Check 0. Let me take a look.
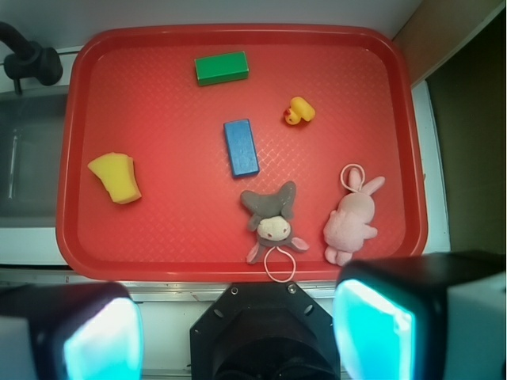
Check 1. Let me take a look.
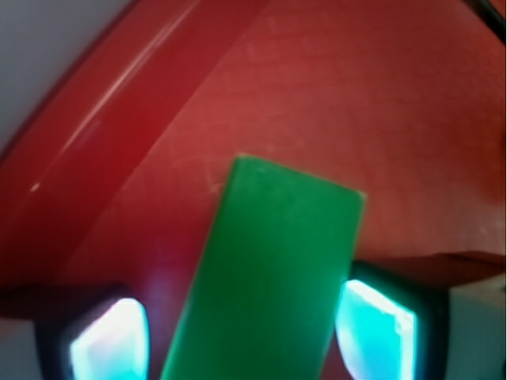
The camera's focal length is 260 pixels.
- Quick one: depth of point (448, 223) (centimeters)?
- 9.2 cm
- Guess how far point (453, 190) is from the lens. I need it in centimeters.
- 9.4 cm
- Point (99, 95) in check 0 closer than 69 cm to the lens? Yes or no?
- yes
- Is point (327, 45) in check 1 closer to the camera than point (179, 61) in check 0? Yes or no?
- yes
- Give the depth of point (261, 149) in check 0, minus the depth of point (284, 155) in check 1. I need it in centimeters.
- 22.9 cm
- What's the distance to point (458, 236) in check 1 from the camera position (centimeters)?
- 9.1 cm
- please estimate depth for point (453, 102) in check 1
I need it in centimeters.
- 10.0 cm
